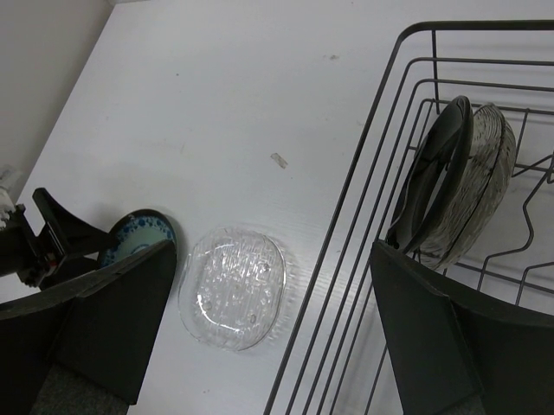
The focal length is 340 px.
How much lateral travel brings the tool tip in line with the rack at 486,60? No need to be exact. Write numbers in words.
Right two hundred five millimetres.
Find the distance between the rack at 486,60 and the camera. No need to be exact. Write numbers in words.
Three hundred thirty-five millimetres.
